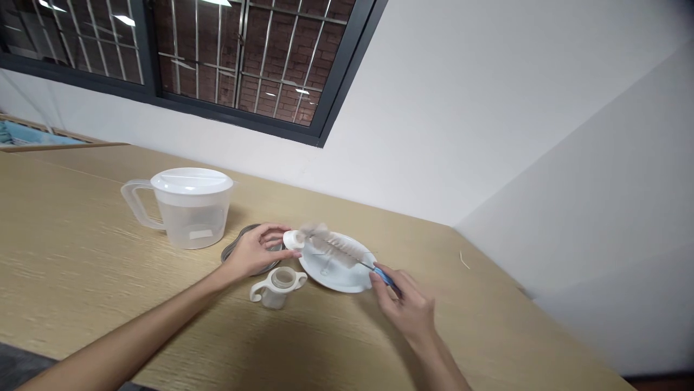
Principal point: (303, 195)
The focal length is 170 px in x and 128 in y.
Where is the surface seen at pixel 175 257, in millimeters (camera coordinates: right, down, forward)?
(-276, 178, 362)

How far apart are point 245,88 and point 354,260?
1.951 m

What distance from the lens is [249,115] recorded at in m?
0.755

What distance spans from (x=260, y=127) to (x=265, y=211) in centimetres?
52.8

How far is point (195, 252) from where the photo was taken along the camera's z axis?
38.6 cm

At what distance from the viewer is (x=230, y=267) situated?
25.6 centimetres

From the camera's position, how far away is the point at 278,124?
76.7 centimetres

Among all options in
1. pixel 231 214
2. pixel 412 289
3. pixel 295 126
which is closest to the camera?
pixel 412 289

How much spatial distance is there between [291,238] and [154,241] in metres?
0.347

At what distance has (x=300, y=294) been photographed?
343mm

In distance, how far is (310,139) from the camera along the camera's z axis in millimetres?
771

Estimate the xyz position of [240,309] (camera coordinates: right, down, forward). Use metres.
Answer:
(-0.112, 0.266, 0.297)

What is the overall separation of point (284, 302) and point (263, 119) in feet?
2.810

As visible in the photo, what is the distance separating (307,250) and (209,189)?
29.2cm

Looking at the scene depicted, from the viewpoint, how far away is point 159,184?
29.8 cm

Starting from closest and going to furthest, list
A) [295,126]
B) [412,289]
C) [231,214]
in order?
[412,289] → [231,214] → [295,126]

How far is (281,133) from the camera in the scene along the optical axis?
0.780 metres

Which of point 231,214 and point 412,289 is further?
point 231,214

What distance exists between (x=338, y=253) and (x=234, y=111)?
0.861m

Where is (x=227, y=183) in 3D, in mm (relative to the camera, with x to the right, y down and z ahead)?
(-157, -30, 344)

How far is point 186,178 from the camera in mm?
317
